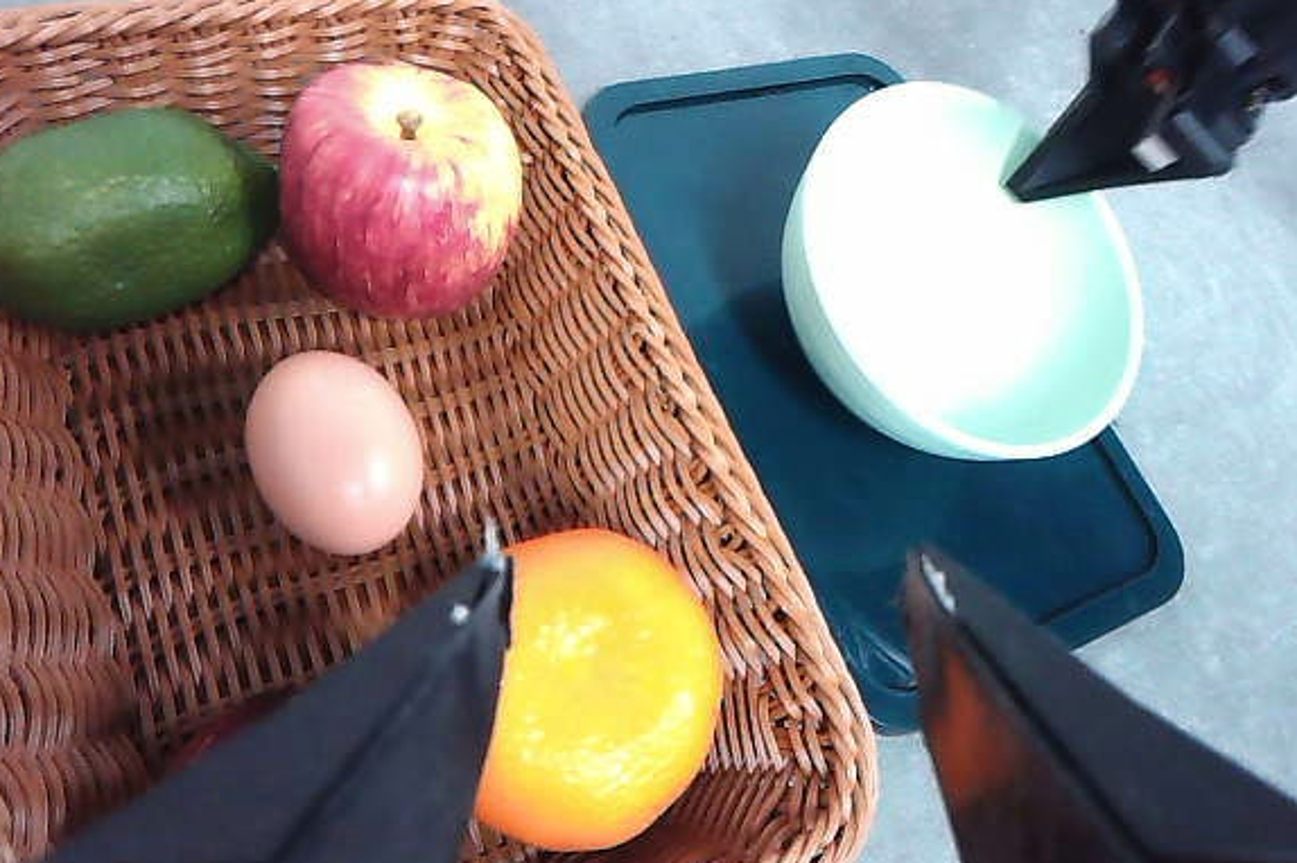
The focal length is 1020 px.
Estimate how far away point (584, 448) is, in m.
0.329
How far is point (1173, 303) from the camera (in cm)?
48.7
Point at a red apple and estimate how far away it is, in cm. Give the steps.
Location: (401, 157)
Opposite edges: (401, 64), (401, 315)
Size in pixels = 315 - 64 = 251 px
Actual size ≈ 7.6 cm
Distance from the camera = focal length · actual size / size in pixels = 1020 · 7.6 / 251 = 30.9 cm
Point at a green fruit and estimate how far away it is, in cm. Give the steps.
Location: (114, 218)
Opposite edges: (96, 115), (141, 318)
Size in pixels = √((141 - 96)² + (318 - 115)²) = 208 px
Actual size ≈ 5.7 cm
Distance from the camera = focal length · actual size / size in pixels = 1020 · 5.7 / 208 = 28.0 cm
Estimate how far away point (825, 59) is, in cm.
47.6
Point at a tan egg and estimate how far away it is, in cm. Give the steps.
Location: (335, 448)
Opposite edges: (334, 353), (334, 552)
Size in pixels = 552 - 353 = 199 px
Actual size ≈ 5.6 cm
Distance from the camera = focal length · actual size / size in pixels = 1020 · 5.6 / 199 = 28.7 cm
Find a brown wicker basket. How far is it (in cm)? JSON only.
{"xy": [138, 597], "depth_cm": 27.9}
